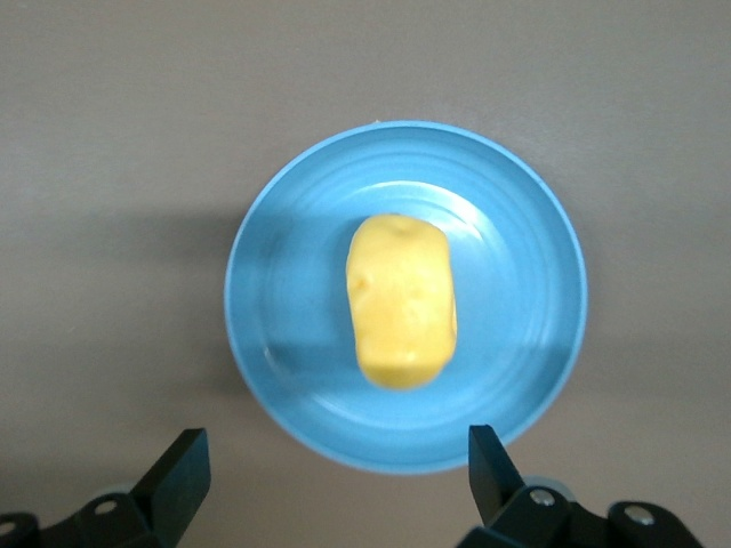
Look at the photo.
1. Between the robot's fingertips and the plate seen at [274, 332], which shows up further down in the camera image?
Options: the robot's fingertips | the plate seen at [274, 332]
the robot's fingertips
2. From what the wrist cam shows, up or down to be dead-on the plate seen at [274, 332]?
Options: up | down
up
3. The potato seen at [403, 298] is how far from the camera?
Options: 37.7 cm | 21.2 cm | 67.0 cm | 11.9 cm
21.2 cm
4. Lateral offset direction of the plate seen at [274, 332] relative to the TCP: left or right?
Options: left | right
left
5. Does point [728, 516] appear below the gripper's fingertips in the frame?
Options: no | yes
yes
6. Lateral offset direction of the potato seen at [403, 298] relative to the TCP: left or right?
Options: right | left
right
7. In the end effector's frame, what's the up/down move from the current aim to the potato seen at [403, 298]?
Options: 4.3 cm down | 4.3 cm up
4.3 cm up
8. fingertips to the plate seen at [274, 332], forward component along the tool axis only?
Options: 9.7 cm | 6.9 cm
9.7 cm
